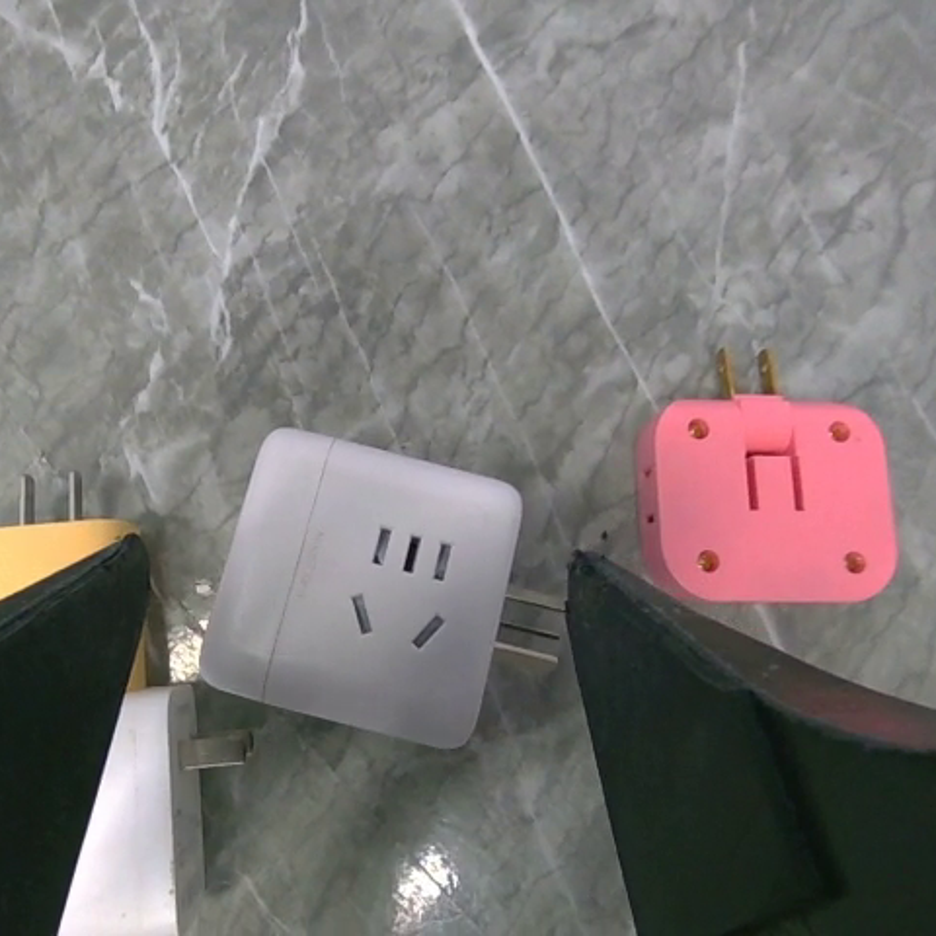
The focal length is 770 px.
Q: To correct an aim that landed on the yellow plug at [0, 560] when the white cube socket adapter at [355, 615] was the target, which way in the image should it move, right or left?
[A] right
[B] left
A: A
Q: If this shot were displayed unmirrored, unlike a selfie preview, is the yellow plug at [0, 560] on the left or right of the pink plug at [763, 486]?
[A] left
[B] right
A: A
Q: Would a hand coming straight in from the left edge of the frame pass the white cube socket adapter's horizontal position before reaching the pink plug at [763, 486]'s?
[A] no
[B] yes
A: B
